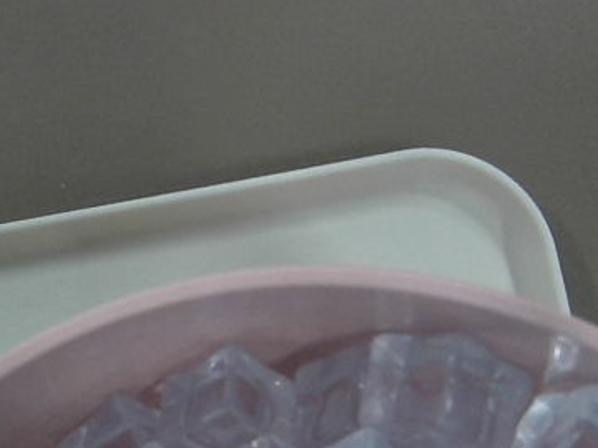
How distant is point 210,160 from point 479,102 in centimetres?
8.2

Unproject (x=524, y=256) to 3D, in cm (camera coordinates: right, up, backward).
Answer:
(6.3, -0.9, -22.6)

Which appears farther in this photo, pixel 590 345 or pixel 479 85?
pixel 479 85

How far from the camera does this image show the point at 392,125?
0.773ft

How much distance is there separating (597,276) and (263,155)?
10.2 centimetres

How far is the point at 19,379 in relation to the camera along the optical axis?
128 mm

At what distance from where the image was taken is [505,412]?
0.15 m

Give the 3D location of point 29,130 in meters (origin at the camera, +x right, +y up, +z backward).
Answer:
(-0.082, 0.029, -0.231)

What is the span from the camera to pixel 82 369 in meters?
0.14

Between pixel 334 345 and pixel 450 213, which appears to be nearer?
pixel 334 345

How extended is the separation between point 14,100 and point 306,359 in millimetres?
129

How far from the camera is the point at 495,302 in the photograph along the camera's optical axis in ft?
0.46

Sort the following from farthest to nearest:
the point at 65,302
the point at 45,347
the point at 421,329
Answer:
the point at 65,302 > the point at 421,329 > the point at 45,347

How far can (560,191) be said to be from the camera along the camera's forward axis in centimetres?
23.4

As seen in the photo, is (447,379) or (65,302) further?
(65,302)

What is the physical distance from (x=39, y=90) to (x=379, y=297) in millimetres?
144

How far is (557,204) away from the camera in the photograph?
234mm

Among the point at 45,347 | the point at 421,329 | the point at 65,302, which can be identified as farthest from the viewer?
the point at 65,302

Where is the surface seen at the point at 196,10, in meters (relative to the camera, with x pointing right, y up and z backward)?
(-0.032, 0.066, -0.239)

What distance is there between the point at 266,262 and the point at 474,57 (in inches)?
3.44

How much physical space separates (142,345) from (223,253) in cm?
8.5

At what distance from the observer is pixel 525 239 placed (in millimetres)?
225

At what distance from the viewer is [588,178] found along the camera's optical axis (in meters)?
0.23
